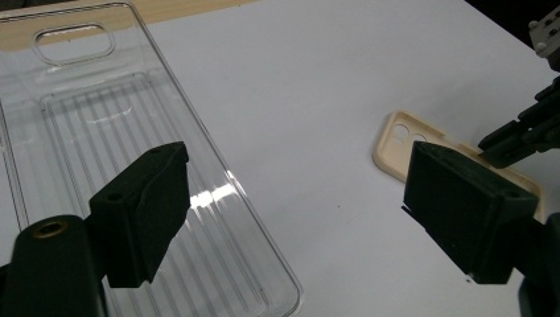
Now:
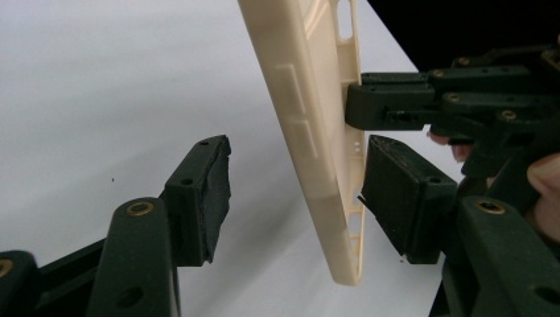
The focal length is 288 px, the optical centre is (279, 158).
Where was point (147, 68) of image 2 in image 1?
[339, 133]
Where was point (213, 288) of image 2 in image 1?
[411, 277]
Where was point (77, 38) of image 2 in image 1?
[301, 124]
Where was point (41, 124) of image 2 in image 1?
[299, 178]
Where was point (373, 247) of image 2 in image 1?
hidden
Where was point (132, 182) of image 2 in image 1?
[349, 208]
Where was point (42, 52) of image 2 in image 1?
[289, 136]
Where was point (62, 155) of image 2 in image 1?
[312, 194]
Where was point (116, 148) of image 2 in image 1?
[336, 187]
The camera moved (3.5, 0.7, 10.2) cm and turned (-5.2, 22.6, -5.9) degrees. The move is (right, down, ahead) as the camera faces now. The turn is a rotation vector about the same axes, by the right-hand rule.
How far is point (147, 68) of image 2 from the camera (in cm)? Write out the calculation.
Same point in image 1: (339, 133)
Lens distortion: small
With the camera's turn undone = (339, 133) rotated by (5.2, -22.6, 5.9) degrees = (228, 107)
Shift in x = 228 − 147 = 81 px
Pixels from centre = 228 − 279 = -51 px
Depth = (focal length × move right − pixels from centre × move ahead) / shift = (288 × 3.5 − (-51) × 10.2) / 81 = (1008 − (-520.2)) / 81 = 1528.2 / 81 = 18.9 cm
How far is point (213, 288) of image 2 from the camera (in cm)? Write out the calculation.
Same point in image 1: (411, 277)
Lens distortion: small
With the camera's turn undone = (411, 277) rotated by (5.2, -22.6, 5.9) degrees = (277, 245)
Shift in x = 277 − 213 = 64 px
Pixels from centre = 277 − 279 = -2 px
Depth = (focal length × move right − pixels from centre × move ahead) / shift = (288 × 3.5 − (-2) × 10.2) / 64 = (1008 − (-20.4)) / 64 = 1028.4 / 64 = 16.1 cm
